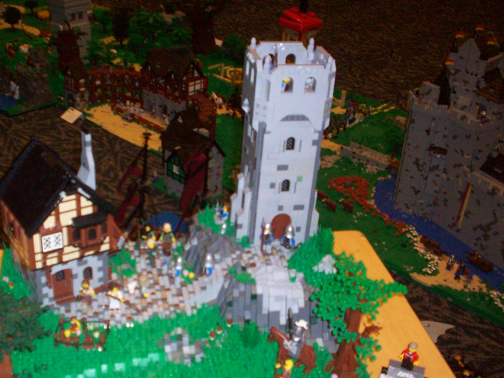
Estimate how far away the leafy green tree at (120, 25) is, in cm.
431.7
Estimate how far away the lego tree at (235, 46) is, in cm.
417.0
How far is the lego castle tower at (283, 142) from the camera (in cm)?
108.3
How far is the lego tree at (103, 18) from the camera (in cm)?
458.6
